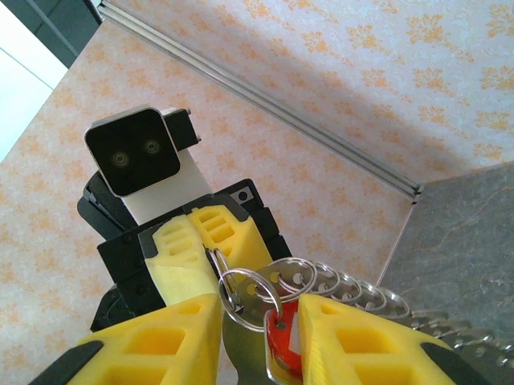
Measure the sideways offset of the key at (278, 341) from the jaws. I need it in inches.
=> 0.2 inches to the right
